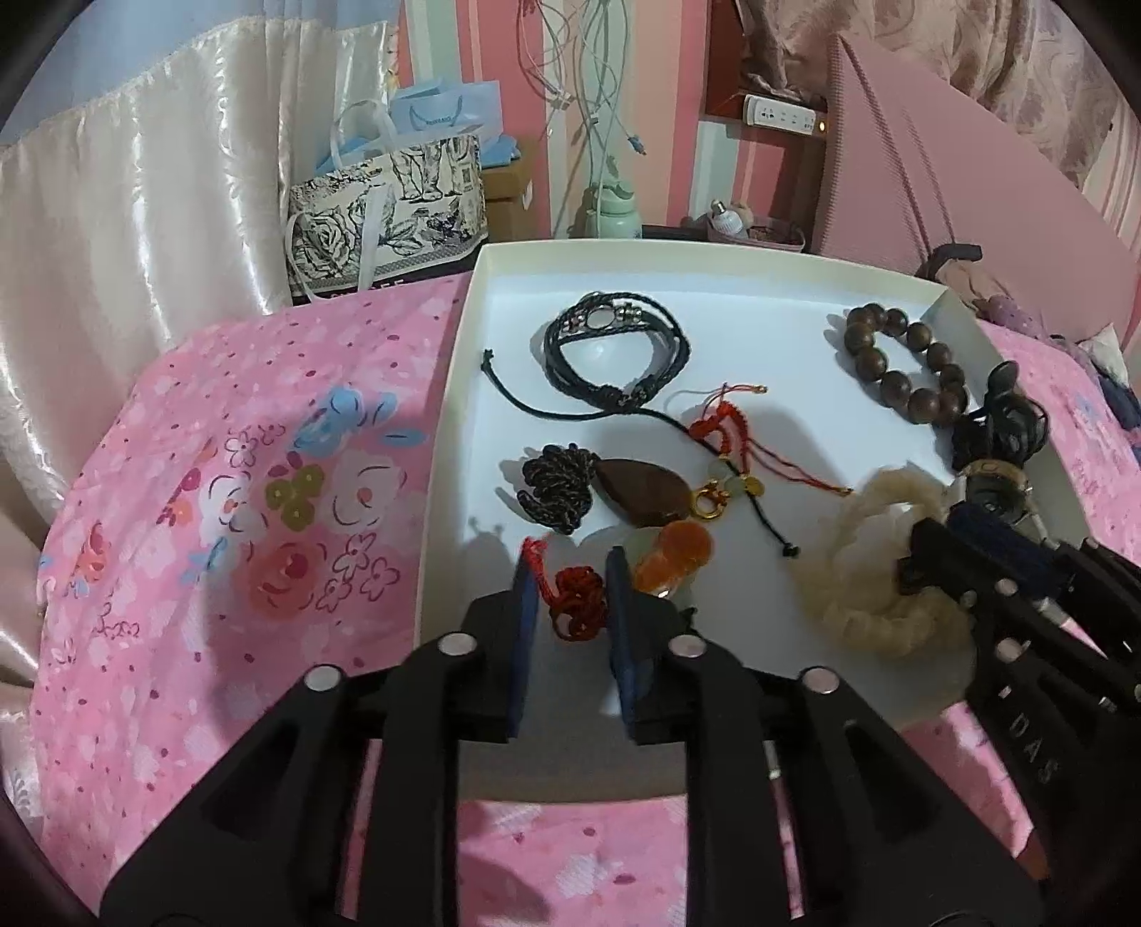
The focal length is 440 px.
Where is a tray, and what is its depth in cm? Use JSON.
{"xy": [762, 316], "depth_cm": 22.7}
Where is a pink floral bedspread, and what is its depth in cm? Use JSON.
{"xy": [235, 539], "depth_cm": 12.6}
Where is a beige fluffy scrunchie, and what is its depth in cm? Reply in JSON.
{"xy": [846, 580], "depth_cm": 12.4}
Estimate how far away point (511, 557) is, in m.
0.149
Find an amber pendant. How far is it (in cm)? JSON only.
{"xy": [647, 493], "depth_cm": 15.3}
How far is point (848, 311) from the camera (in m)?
0.235
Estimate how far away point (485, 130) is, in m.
0.555
